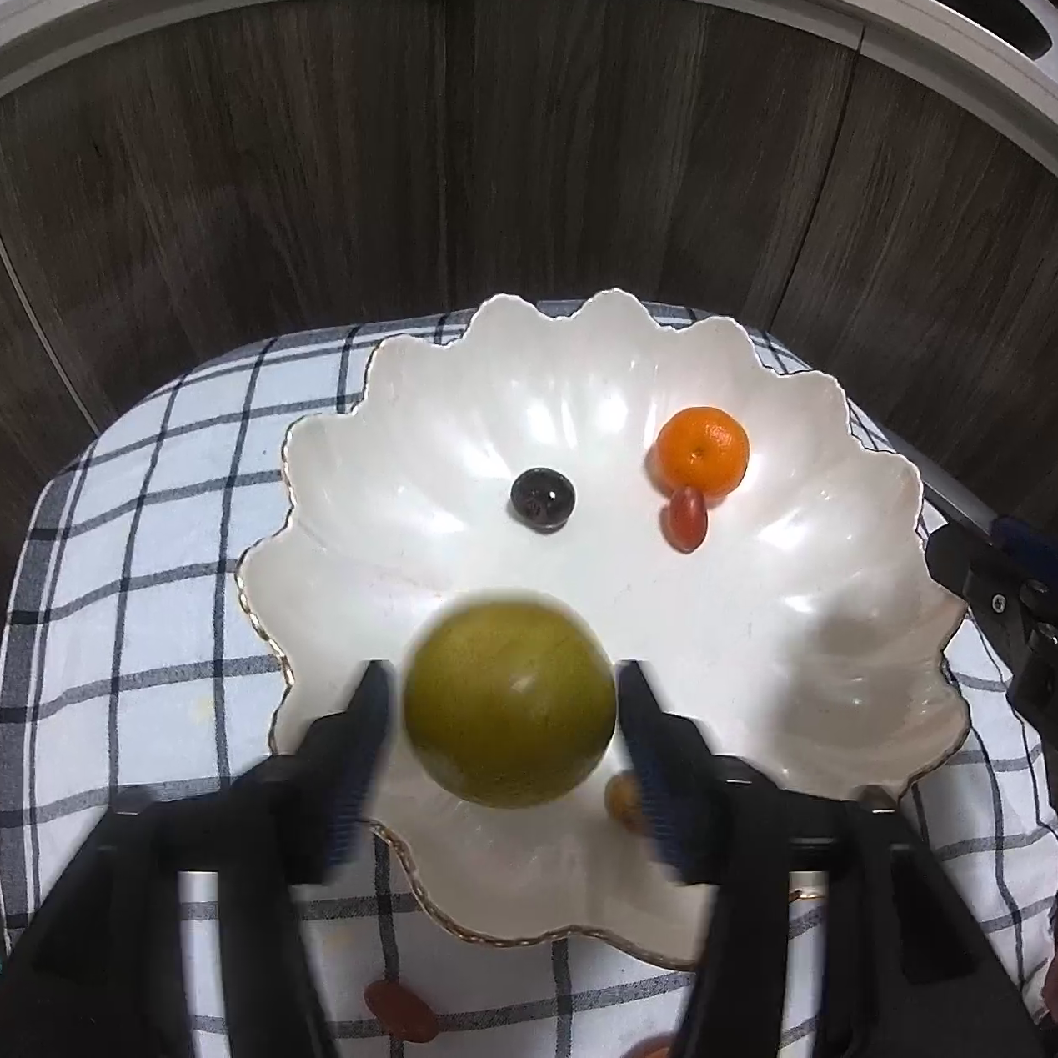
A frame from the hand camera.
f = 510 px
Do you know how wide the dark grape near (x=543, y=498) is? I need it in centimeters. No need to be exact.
My estimate is 3 cm.
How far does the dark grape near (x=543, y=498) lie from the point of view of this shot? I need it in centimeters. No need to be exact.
I'd estimate 22 cm.
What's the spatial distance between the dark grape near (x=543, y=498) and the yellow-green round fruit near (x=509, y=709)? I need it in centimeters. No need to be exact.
Somewhere around 15 cm.
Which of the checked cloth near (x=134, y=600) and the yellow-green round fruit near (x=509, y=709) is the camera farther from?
It would be the checked cloth.
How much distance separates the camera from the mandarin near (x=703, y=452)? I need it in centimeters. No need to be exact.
I'd say 22 cm.
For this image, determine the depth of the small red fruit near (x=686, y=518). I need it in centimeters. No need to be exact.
Around 22 cm.
